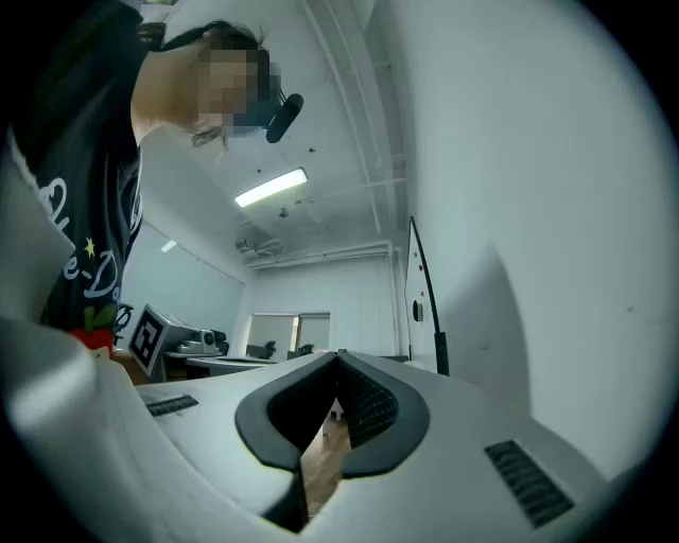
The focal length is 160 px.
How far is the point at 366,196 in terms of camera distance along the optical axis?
257.6 cm

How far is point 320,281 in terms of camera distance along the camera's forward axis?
3086 mm

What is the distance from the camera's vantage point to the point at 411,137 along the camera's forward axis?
130.3cm

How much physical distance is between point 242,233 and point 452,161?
4.018m

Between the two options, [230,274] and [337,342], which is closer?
[337,342]

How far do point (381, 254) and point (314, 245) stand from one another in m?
1.404

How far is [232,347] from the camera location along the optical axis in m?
2.723

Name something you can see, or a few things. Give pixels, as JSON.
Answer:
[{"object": "whiteboard", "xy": [419, 301]}]

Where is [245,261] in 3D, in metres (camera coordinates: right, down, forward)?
(-2.245, -0.184, 3.442)

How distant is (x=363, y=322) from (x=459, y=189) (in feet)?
7.324

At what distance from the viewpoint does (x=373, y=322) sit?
2.432 metres

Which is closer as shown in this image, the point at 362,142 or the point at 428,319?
the point at 428,319

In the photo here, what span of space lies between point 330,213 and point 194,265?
2.785m

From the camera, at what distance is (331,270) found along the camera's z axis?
10.197 feet

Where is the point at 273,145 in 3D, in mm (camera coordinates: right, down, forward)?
(-987, -1813, 1889)

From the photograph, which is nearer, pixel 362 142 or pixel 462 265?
pixel 462 265

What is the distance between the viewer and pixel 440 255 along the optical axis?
4.055 ft

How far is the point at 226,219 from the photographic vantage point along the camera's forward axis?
9.812 feet
